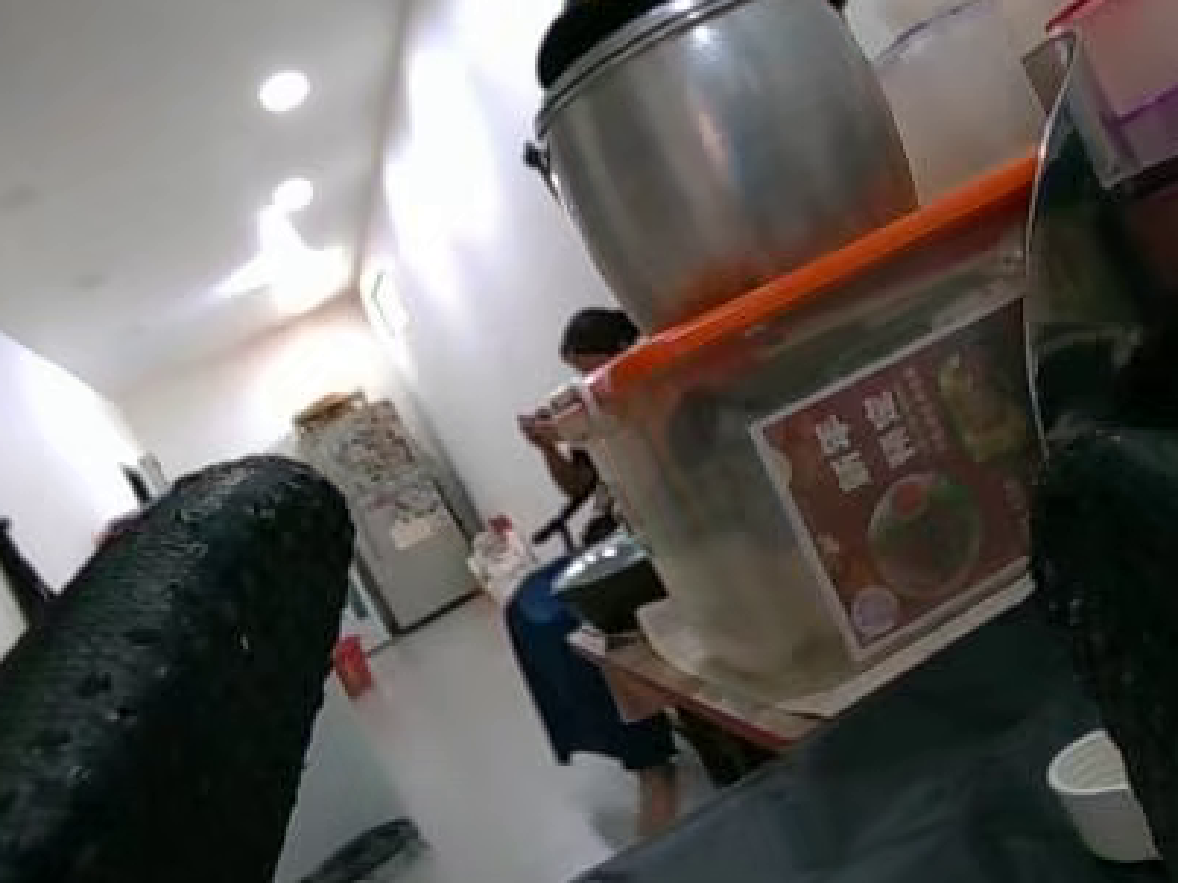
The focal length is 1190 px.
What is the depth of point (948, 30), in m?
1.129
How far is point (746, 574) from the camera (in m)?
0.984
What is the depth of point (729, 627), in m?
1.033
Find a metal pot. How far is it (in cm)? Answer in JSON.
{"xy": [723, 130], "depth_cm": 100.0}
